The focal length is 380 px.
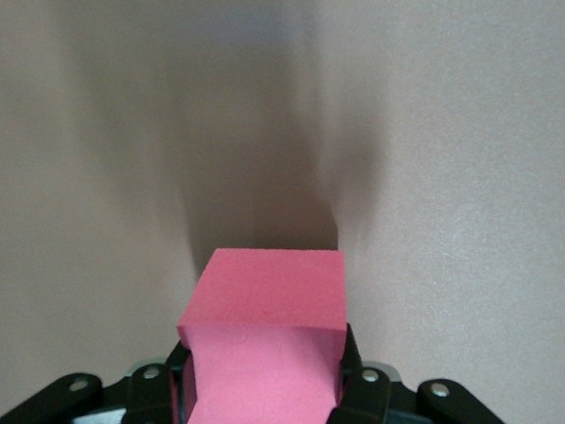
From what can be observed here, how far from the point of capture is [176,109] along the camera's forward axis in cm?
17.6

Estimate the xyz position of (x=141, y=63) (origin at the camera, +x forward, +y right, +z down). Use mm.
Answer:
(172, -64, -67)

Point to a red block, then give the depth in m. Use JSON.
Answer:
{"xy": [264, 358], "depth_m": 0.127}

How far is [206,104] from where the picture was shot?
172 mm

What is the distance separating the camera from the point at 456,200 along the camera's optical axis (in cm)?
16.5

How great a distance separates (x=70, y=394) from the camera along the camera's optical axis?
0.104 metres

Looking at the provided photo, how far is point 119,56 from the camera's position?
0.566 feet

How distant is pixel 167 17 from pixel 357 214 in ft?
0.395

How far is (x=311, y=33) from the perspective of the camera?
15.4cm

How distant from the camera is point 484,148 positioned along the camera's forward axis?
15.6 centimetres

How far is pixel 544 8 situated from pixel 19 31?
22.3 centimetres

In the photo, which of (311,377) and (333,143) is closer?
(311,377)

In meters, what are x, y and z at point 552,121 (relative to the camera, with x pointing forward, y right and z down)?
(0.148, 0.109, -0.036)

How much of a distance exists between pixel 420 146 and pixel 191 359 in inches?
4.88

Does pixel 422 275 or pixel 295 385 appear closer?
pixel 295 385

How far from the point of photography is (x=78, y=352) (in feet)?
0.783

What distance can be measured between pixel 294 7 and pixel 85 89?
0.345 feet

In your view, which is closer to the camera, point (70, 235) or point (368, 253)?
point (368, 253)
